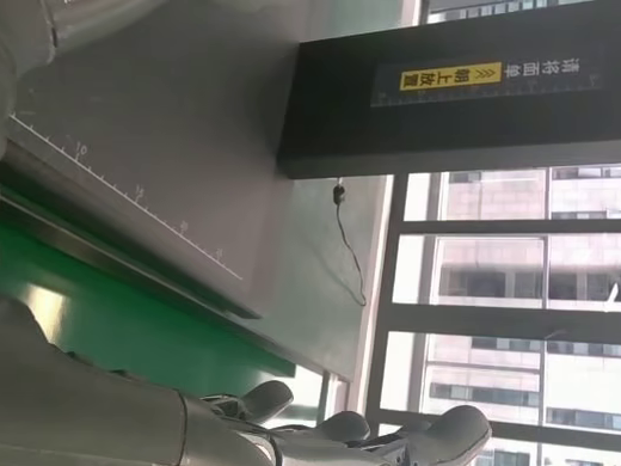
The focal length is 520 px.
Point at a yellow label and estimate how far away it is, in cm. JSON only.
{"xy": [490, 78], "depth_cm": 45.1}
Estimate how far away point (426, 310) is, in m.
3.593
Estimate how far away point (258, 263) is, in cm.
47.8
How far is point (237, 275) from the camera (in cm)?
44.5
